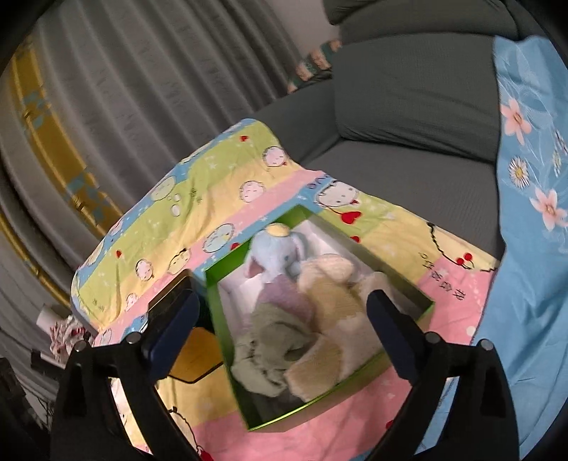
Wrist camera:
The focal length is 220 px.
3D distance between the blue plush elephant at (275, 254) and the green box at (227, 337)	5.0 inches
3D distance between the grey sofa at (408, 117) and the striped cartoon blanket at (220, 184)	22.0 inches
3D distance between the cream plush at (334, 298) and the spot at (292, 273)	4.7 inches
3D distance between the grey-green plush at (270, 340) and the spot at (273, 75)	51.4 inches
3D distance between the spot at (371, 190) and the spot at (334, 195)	3.3 inches
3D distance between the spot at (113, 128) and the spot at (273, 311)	44.5 inches
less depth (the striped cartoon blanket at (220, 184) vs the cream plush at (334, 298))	the cream plush
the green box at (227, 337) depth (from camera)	9.7 inches
